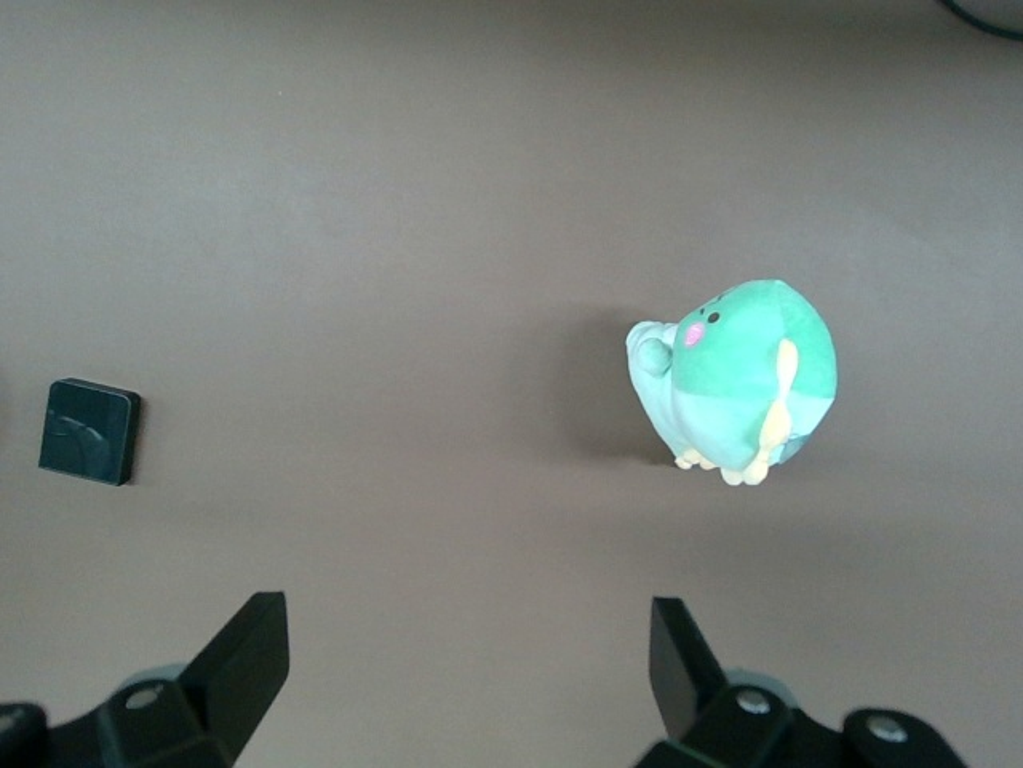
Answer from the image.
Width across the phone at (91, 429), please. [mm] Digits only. 78
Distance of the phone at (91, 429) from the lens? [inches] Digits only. 21.4
